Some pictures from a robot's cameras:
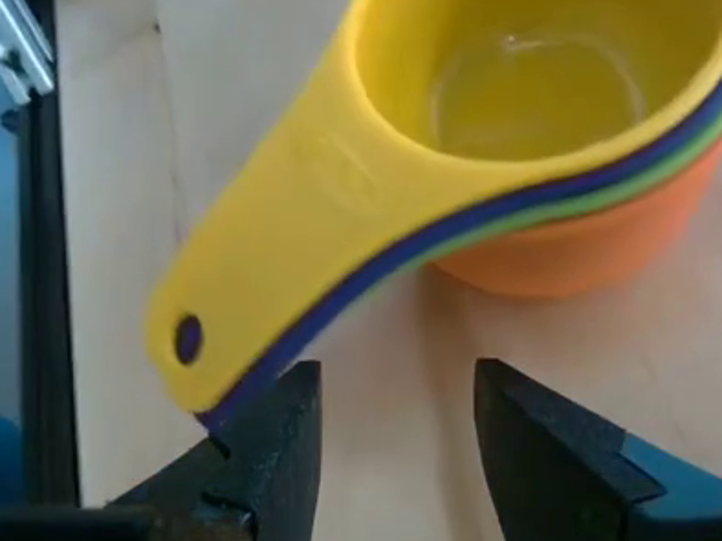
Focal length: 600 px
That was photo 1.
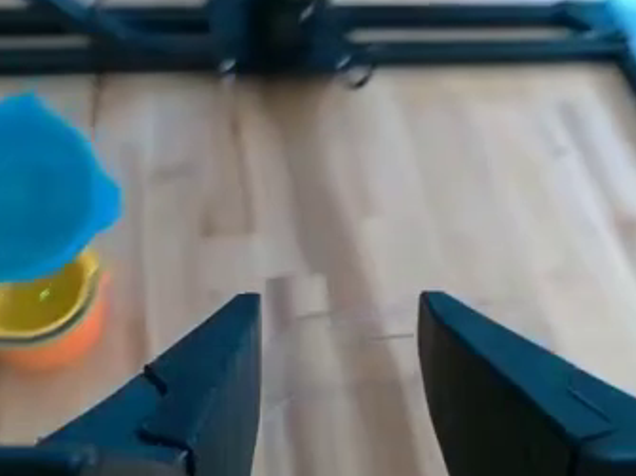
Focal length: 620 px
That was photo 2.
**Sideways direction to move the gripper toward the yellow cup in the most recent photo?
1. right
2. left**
2. left

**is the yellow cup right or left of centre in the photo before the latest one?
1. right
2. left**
1. right

